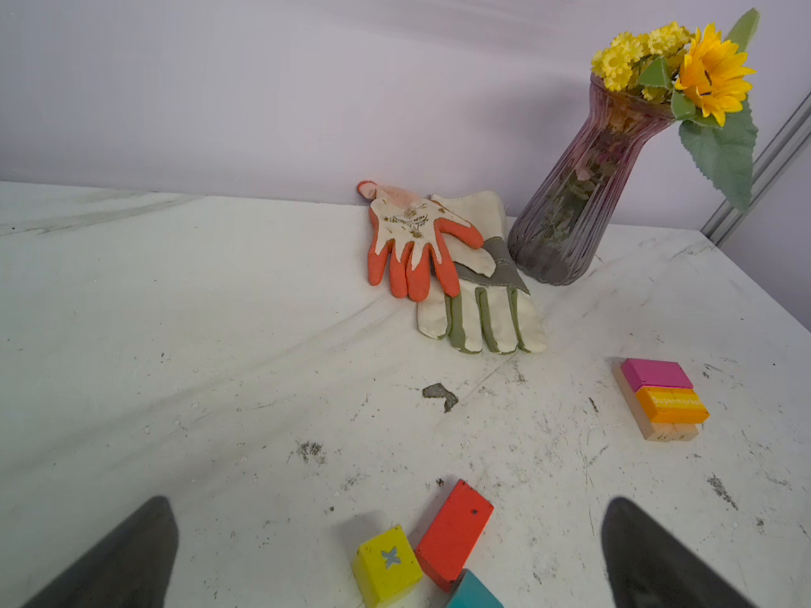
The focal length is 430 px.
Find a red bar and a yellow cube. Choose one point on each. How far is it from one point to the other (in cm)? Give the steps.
Red bar: pixel (454, 533), depth ≈ 28.0 cm
Yellow cube: pixel (387, 568), depth ≈ 24.4 cm
Difference across the image ≈ 4.4 cm
Depth difference = 28.0 − 24.4 = 3.6 cm
Total distance = √(difference across the image² + depth difference²) = √(4.4² + 3.6²) = 5.7 cm
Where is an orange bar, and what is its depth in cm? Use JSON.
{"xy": [671, 405], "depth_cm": 38.9}
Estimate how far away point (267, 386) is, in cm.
34.2
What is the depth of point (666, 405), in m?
0.39
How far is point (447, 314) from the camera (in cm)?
43.8
